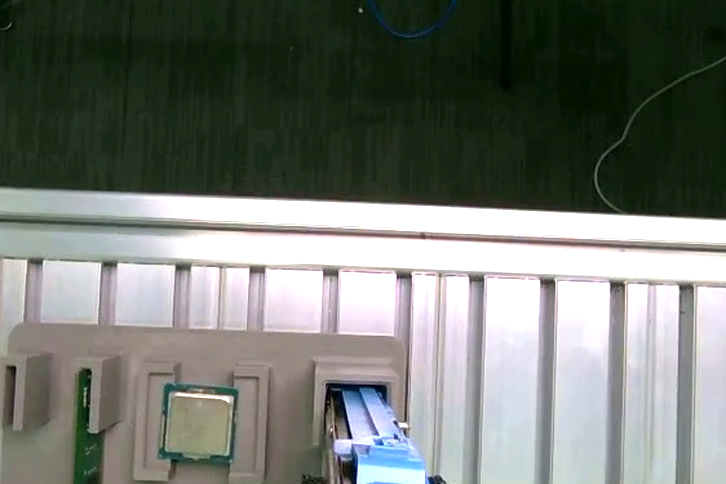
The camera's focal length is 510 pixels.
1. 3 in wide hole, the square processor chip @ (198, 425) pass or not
Yep
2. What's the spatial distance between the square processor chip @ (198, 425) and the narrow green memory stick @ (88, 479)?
Approx. 2 in
